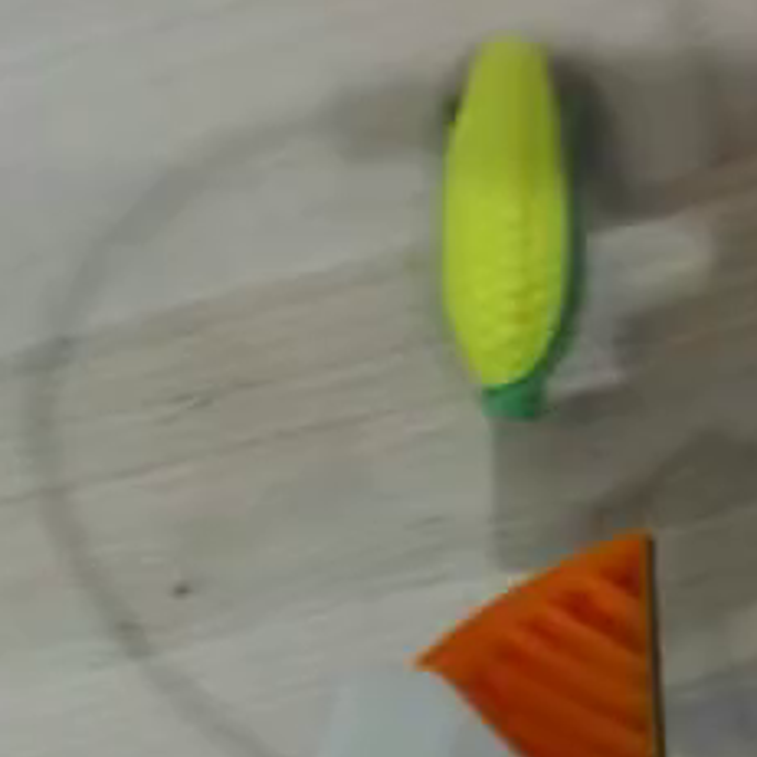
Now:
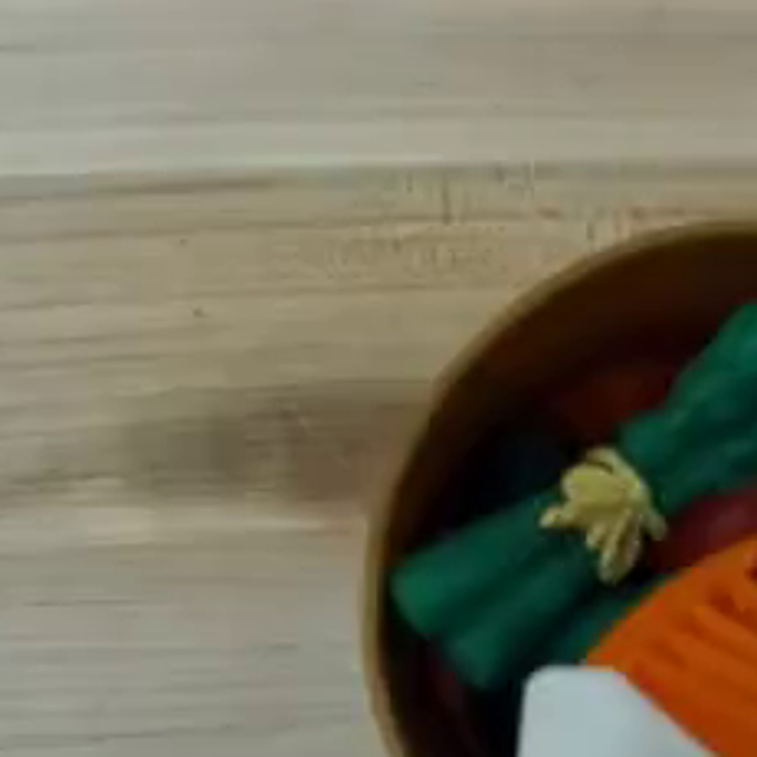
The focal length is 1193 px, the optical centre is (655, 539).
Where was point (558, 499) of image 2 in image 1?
out of view
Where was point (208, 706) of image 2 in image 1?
out of view
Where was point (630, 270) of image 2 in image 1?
out of view
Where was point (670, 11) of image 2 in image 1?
out of view
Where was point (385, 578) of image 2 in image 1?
out of view
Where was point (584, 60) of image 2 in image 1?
out of view
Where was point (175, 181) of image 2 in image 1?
out of view
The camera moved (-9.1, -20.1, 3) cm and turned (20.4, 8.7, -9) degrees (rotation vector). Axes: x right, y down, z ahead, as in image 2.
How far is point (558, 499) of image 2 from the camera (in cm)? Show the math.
In image 1: out of view, so can't triangulate
Depth by eye ~ 21.4 cm
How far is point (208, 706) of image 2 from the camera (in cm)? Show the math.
In image 1: out of view, so can't triangulate
Depth by eye ~ 28.8 cm
